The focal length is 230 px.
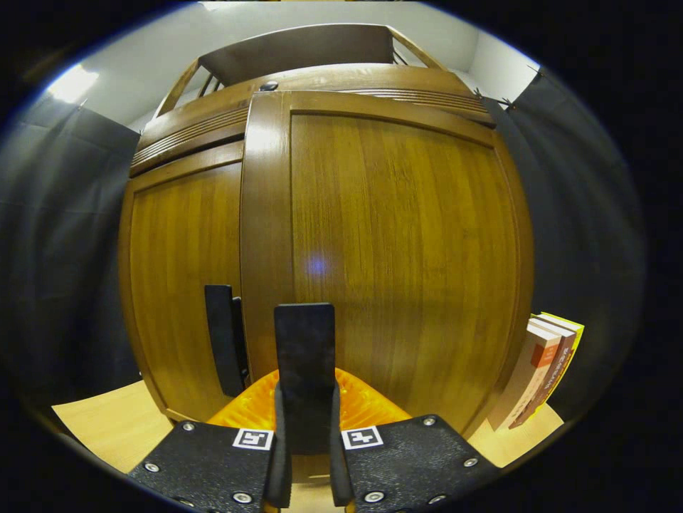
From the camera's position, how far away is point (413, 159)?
0.614ft

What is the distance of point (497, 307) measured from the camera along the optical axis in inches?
7.66

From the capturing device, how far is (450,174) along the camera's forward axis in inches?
7.55

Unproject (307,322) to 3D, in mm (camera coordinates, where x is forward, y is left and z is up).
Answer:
(105, 16, -36)

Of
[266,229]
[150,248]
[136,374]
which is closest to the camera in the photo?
[266,229]

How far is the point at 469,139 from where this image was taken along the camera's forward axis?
0.649ft

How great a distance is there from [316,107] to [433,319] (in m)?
0.242

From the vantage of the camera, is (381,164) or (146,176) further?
(146,176)

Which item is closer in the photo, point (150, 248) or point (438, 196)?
point (438, 196)

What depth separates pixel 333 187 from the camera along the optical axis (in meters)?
0.175

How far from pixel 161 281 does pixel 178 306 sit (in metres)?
0.050

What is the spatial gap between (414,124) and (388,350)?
0.243 meters

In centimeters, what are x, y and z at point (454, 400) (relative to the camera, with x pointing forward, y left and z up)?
(18.6, -13.9, -17.9)

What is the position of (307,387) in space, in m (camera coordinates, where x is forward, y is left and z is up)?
(0.098, 0.015, -0.076)

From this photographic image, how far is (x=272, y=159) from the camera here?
0.532 ft

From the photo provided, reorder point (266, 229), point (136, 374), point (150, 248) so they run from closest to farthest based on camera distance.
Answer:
point (266, 229)
point (150, 248)
point (136, 374)

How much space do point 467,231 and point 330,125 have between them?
0.167 meters

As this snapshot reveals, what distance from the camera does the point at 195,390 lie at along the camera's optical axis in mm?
234

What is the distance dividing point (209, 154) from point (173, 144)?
0.092 m

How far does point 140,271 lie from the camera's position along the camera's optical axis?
0.241 m

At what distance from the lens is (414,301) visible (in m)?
0.182

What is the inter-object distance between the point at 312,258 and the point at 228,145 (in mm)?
214

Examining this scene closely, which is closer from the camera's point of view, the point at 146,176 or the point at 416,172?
the point at 416,172
